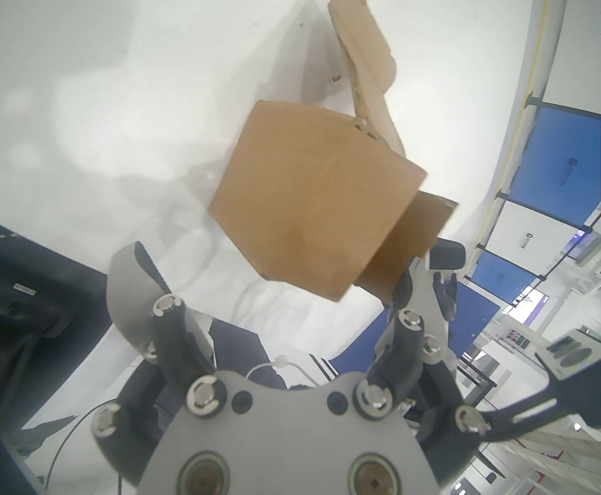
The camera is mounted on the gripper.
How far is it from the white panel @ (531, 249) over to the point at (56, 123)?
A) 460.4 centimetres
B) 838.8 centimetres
A
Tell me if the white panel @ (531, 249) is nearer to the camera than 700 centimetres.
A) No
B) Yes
B
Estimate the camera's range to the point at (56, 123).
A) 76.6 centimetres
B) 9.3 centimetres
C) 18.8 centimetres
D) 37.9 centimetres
B
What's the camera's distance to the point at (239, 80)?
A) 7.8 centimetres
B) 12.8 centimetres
B
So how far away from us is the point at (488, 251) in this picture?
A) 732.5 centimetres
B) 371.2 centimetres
B
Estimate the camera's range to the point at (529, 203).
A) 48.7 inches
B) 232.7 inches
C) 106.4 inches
C
